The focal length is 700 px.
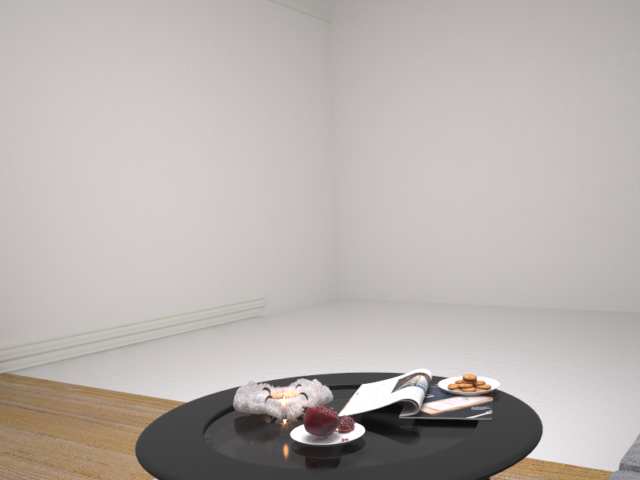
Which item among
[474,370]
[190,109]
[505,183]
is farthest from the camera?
[505,183]

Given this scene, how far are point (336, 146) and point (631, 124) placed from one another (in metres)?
3.00

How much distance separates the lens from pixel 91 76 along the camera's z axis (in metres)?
5.02

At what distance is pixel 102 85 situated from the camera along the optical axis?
5096 millimetres

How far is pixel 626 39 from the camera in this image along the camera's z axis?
5.63m

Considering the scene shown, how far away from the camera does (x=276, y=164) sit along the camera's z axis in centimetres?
664

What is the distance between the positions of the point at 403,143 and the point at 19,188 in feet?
12.0

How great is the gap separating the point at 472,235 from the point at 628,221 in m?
1.43

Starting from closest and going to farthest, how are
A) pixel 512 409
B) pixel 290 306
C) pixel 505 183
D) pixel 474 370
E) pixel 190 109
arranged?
pixel 512 409 < pixel 474 370 < pixel 190 109 < pixel 505 183 < pixel 290 306

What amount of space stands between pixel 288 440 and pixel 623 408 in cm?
213

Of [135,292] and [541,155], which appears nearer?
[135,292]

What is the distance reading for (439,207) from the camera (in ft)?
22.1

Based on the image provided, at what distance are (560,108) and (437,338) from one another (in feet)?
8.11

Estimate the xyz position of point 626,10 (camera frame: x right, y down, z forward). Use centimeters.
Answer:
(254, -191, 562)

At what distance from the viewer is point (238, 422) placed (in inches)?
68.2

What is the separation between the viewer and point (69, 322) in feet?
16.0

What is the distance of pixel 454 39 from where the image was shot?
6.54 m

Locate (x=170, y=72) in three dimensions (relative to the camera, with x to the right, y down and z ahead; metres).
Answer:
(-1.17, -1.32, 5.60)

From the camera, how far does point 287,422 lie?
5.59 ft

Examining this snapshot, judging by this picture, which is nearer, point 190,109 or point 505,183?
point 190,109

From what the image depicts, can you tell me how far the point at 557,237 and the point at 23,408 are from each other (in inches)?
174

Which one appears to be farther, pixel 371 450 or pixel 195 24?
pixel 195 24

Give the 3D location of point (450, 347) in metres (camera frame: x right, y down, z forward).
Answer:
(0.87, 0.72, 4.63)
